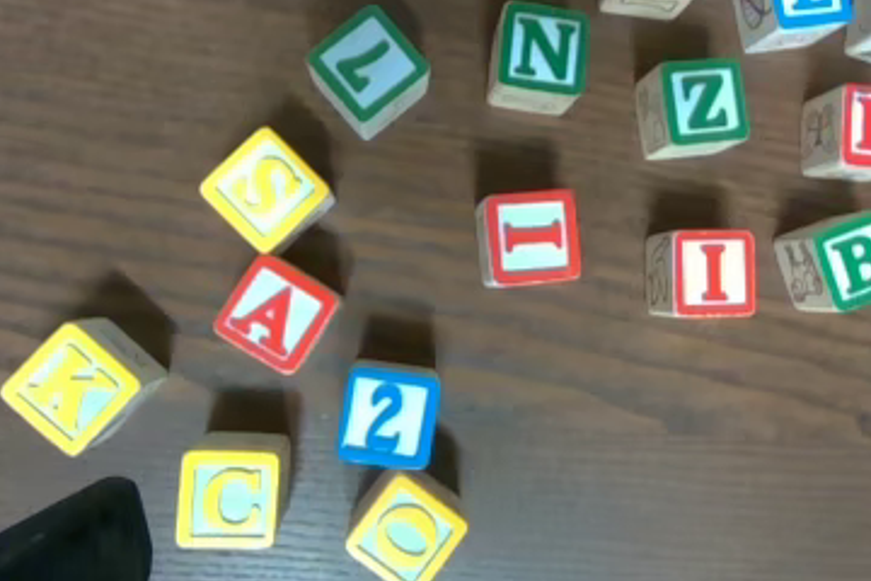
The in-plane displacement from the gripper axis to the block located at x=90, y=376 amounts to 130 mm left and 68 mm down.
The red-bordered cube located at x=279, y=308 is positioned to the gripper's left.
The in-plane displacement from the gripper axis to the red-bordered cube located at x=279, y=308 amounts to 75 mm left and 55 mm down.
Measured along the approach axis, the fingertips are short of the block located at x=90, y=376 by 126 mm.
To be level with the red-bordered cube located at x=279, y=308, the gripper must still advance 144 mm.
